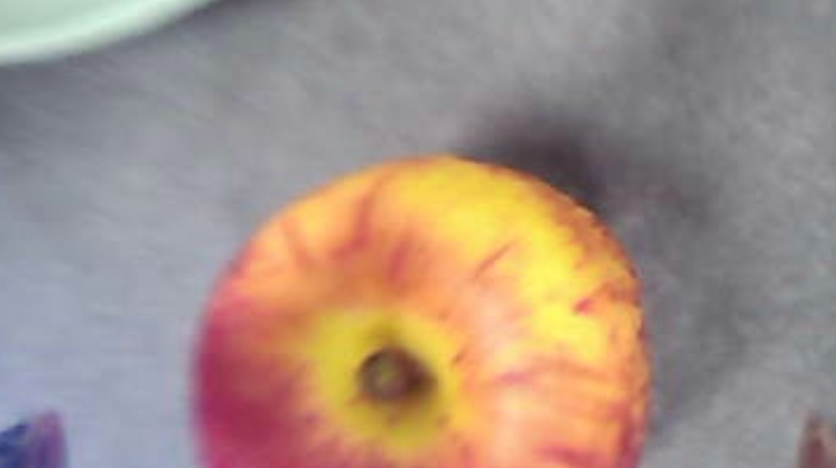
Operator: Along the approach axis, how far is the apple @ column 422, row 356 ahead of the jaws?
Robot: 0.013m
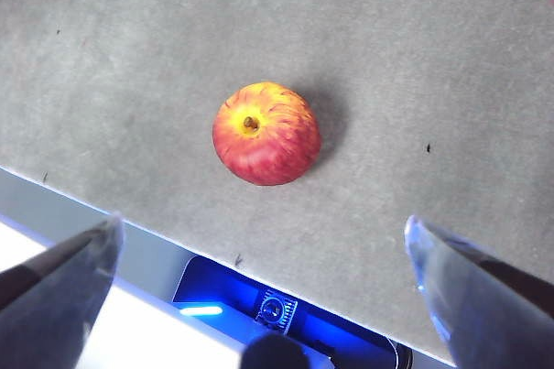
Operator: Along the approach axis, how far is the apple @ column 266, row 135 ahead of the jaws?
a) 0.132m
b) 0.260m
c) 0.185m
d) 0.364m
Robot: a) 0.132m
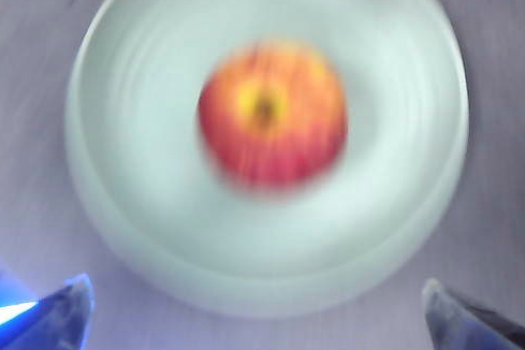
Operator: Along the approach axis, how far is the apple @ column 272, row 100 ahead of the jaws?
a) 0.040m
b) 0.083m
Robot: b) 0.083m
